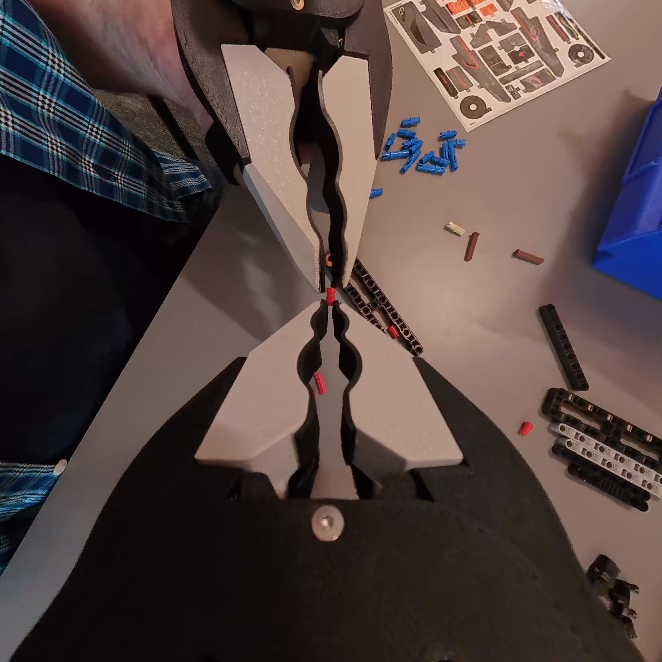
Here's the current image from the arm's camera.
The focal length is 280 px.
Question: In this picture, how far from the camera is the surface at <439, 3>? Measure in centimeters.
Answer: 27 cm.

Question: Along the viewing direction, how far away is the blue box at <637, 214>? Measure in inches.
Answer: 7 in.

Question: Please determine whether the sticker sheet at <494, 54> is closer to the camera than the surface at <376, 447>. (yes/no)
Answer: No.

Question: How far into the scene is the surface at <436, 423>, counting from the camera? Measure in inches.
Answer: 3 in.

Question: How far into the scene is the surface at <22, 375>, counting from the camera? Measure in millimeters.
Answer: 158 mm.

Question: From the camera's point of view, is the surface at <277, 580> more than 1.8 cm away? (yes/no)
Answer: Yes.

